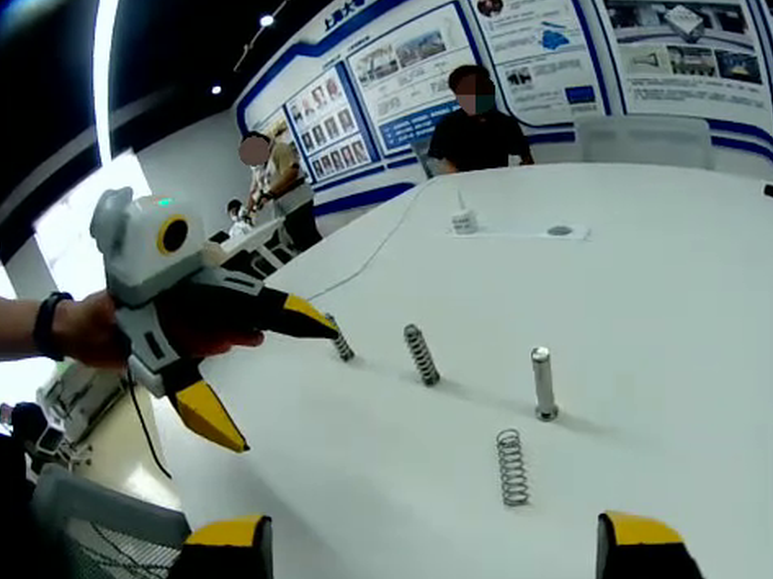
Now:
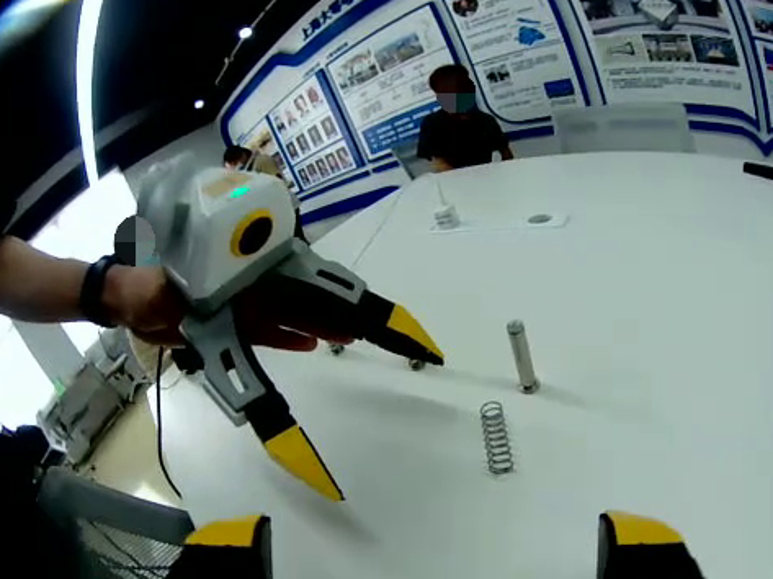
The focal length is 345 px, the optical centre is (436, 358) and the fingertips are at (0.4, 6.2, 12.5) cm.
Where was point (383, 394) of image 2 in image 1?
[395, 408]
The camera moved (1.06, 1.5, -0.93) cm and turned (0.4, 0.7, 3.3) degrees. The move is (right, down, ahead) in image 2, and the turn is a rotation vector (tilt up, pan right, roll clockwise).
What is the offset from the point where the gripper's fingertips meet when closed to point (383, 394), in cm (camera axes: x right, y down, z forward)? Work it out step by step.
Same point in image 1: (395, 408)
Lens distortion: small
Corrected for the turn = (395, 408) rotated by (-0.4, -0.7, -3.3) degrees = (394, 413)
Disparity in y = 413 - 394 = 19 px
Pixels from centre = 413 - 358 = 55 px
Depth = (focal length × move down - pixels from centre × move ahead) / disparity = (345 × 1.5 - 55 × (-0.93)) / 19 = (517.5 - (-51.15)) / 19 = 568.65 / 19 = 29.9 cm
Right of the camera = (x - centre x) × depth / focal length = (383 - 436) × 29.9 / 345 = -4.6 cm
Down from the camera = (y - centre y) × depth / focal length = (394 - 358) × 29.9 / 345 = 3.1 cm
From the fingertips = (right, down, depth) - fingertips = (-4.6, 3.1, 29.9) - (0.4, 6.2, 12.5) = (-5.0, -3.1, 17.4) cm
Between the fingers? no
